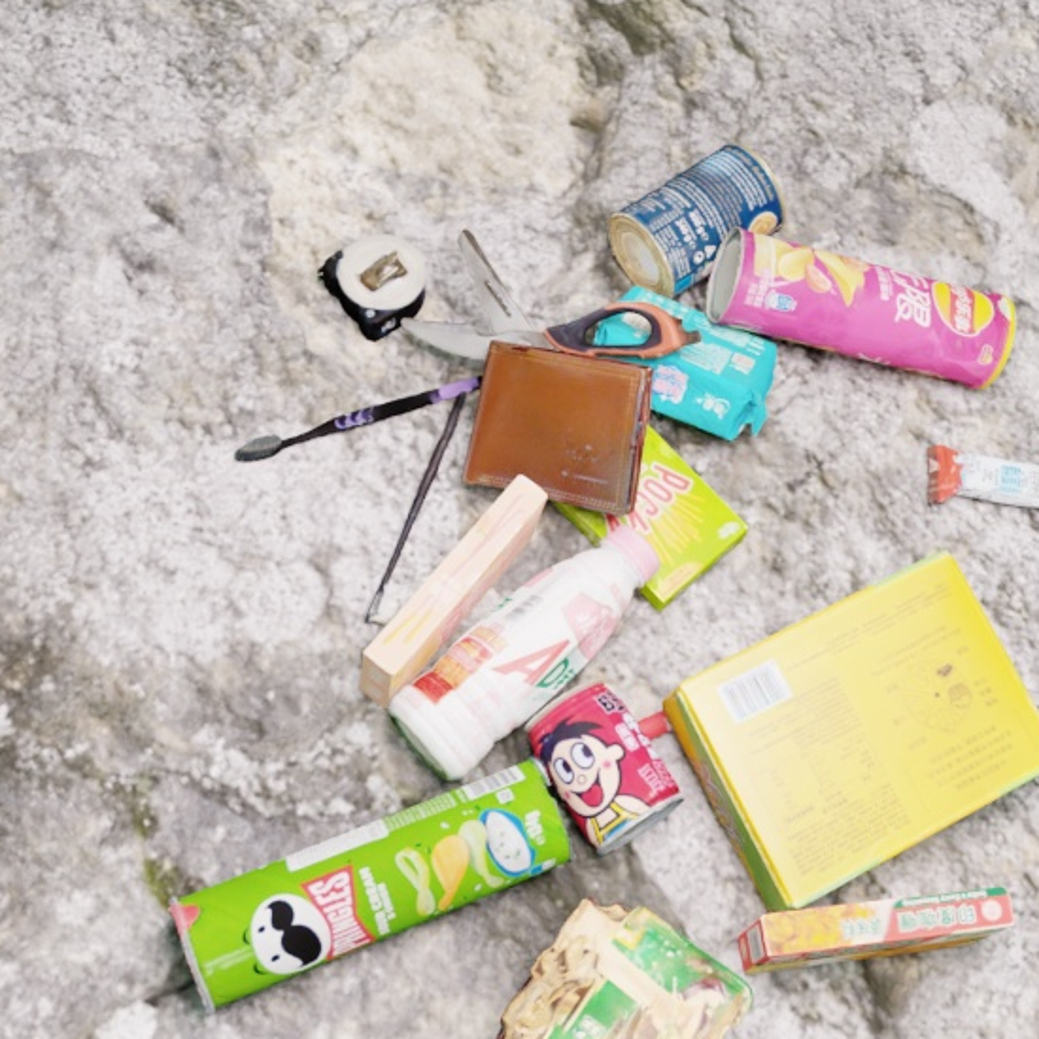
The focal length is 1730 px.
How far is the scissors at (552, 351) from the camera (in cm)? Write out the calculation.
Edges: (403, 325), (647, 422)
Real size across the view: about 17.7 cm
Size in pixels = sqrt((647 - 403)^2 + (422 - 325)^2) = 263 px
Depth = focal length * real size / size in pixels = 1730 * 17.7 / 263 = 116.4 cm
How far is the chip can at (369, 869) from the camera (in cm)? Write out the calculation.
Edges: (186, 959), (560, 807)
Real size across the view: about 24.4 cm
Size in pixels = sqrt((560 - 186)^2 + (959 - 807)^2) = 404 px
Depth = focal length * real size / size in pixels = 1730 * 24.4 / 404 = 104.5 cm
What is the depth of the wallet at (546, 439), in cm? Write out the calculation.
Edges: (475, 413), (642, 442)
Real size across the view: about 11.2 cm
Size in pixels = sqrt((642 - 475)^2 + (442 - 413)^2) = 169 px
Depth = focal length * real size / size in pixels = 1730 * 11.2 / 169 = 114.7 cm
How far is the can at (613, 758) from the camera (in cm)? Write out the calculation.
Edges: (557, 700), (642, 828)
Real size across the view: about 9.7 cm
Size in pixels = sqrt((642 - 557)^2 + (828 - 700)^2) = 154 px
Depth = focal length * real size / size in pixels = 1730 * 9.7 / 154 = 109.0 cm
